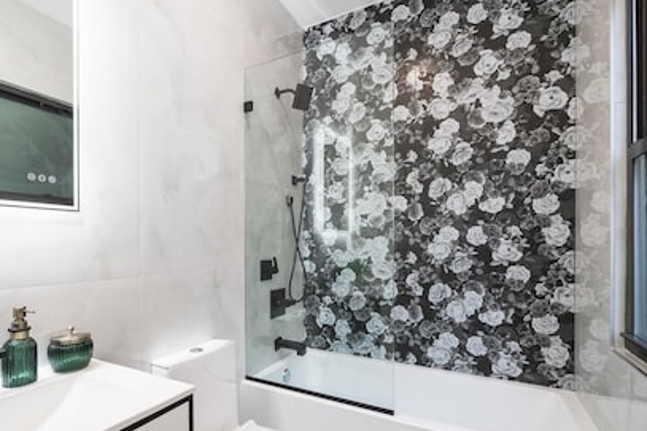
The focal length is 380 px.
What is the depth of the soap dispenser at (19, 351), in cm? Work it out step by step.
Edge pixels: (19, 306), (19, 387)
Actual span ≈ 21.3 cm
Span in the image = 387 − 306 = 81 px
Distance from the camera = focal length × actual span / span in the image = 380 × 21.3 / 81 = 99.9 cm
